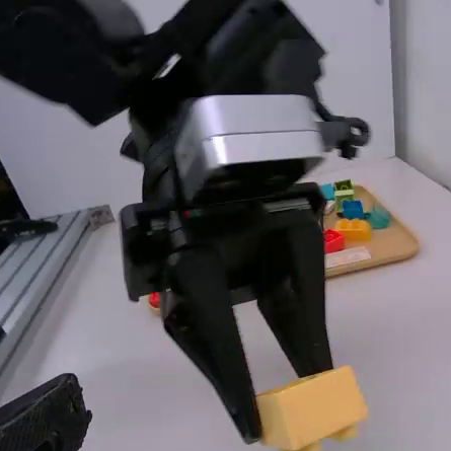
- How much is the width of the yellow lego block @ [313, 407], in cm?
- 2.1 cm
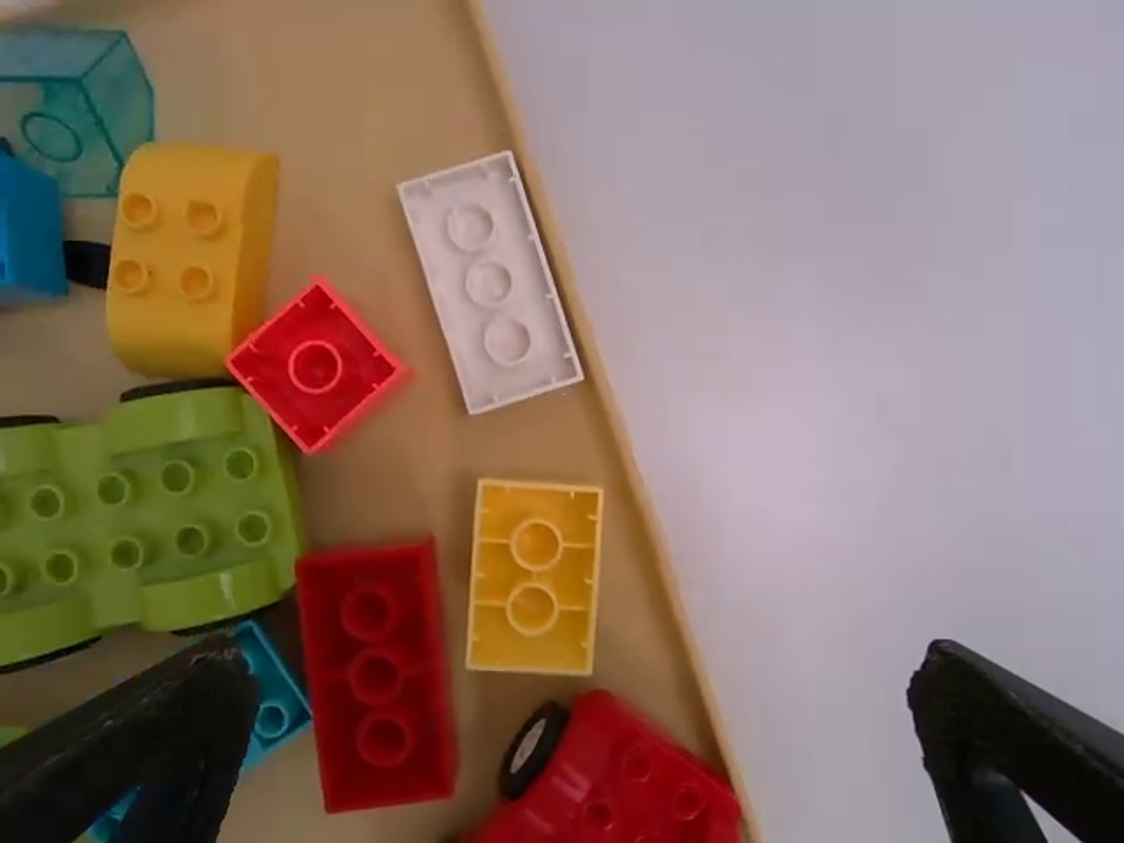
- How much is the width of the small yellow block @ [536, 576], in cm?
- 3.2 cm
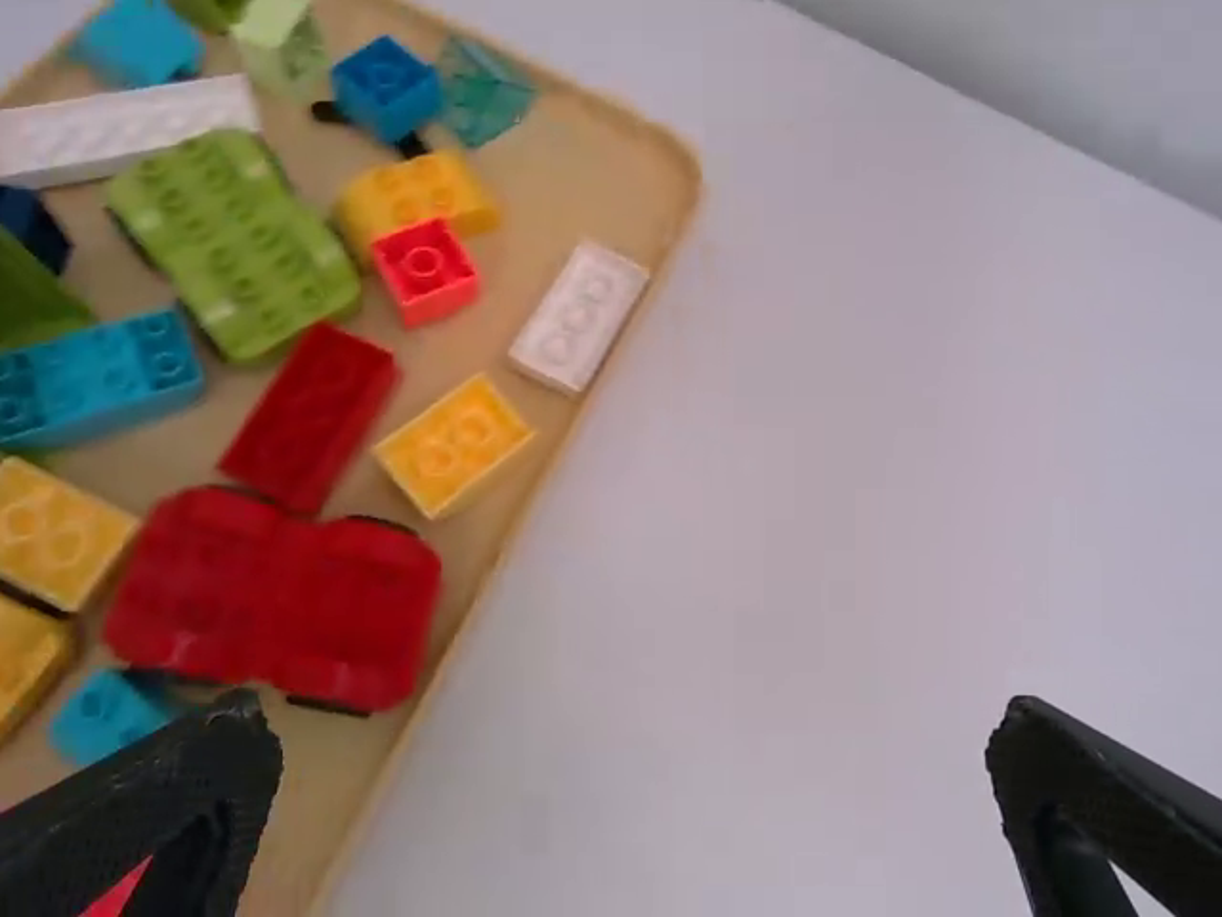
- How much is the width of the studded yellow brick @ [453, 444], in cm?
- 3.3 cm
